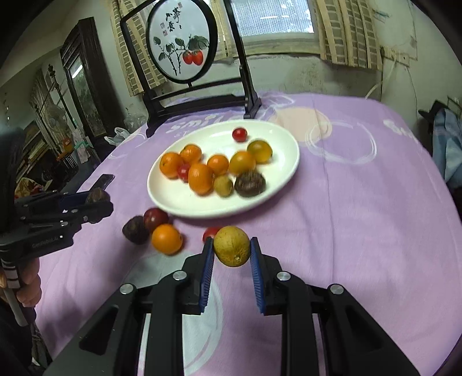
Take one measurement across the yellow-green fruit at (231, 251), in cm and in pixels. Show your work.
Physical size: about 2.7 cm
Edges: (229, 226), (233, 267)
Apparent size = sqrt((233 - 229)^2 + (267 - 226)^2) = 41 px
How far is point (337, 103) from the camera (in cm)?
37.8
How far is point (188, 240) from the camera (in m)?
0.223
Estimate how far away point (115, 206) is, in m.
0.311
